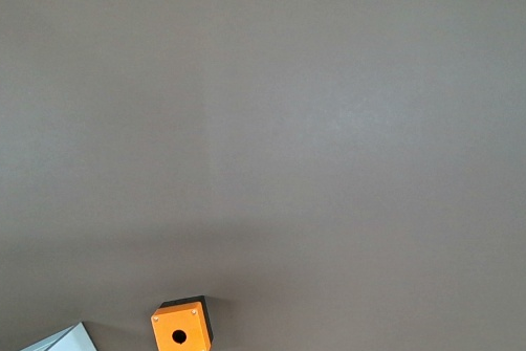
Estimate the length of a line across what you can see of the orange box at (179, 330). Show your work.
Actual size ≈ 8.2 cm
Endpoints: (155, 335), (209, 324)
Apparent size = √((209 - 155)² + (335 - 324)²) = 55 px
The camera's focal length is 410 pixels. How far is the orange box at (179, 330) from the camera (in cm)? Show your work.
Depth = focal length · actual size / apparent size = 410 · 8.2 / 55 = 61.1 cm
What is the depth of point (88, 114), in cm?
62.5
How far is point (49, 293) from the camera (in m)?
0.668
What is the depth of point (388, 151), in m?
0.622
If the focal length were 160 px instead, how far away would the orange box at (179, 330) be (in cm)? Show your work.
Depth = focal length · actual size / apparent size = 160 · 8.2 / 55 = 23.9 cm
